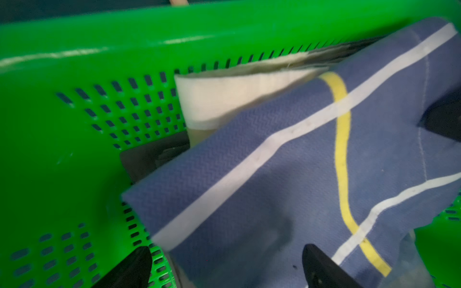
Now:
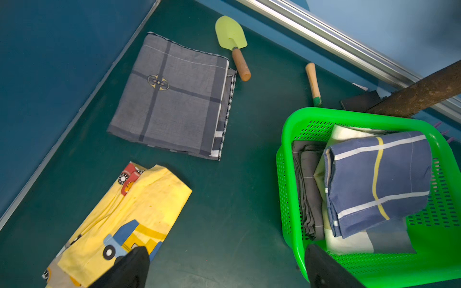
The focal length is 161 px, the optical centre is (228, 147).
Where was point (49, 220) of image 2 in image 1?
out of view
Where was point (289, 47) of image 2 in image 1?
out of view
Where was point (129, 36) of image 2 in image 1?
out of view
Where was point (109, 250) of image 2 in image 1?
out of view
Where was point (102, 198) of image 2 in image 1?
out of view
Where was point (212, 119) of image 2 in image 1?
out of view
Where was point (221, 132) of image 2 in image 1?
out of view
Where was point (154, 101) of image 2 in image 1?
out of view
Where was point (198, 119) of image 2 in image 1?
out of view
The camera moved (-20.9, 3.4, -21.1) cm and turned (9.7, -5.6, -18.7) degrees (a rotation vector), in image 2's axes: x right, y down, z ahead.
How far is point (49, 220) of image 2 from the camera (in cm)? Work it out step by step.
In image 1: out of view, so can't triangulate
Depth by eye ≈ 25.2 cm
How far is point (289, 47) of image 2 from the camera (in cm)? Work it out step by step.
In image 1: out of view, so can't triangulate
Depth by eye ≈ 42.7 cm
